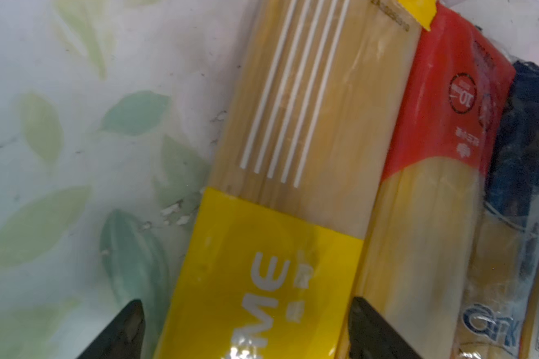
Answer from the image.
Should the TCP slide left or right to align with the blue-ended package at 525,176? Right, judging by the image.
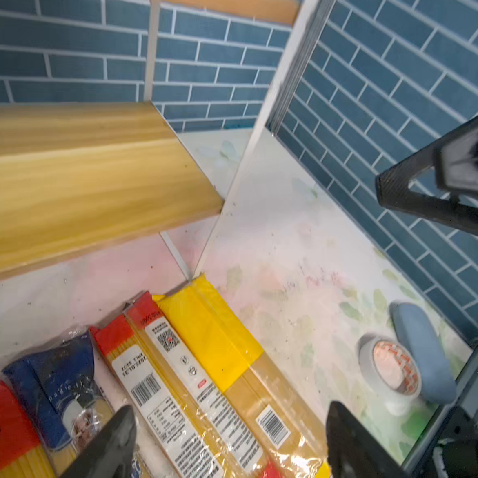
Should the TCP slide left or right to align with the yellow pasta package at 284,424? Right, judging by the image.
